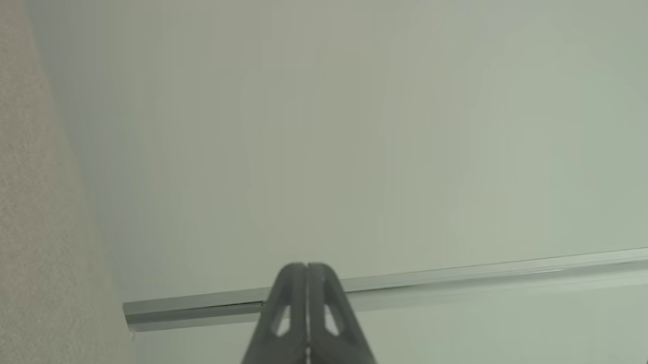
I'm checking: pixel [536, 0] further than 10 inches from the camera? yes
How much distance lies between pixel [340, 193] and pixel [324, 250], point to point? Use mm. 103 millimetres
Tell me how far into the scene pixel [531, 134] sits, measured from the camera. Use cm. 73 centimetres
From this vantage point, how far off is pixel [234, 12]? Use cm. 63 centimetres
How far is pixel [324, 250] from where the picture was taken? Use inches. 30 inches
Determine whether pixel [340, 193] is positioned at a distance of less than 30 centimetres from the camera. no
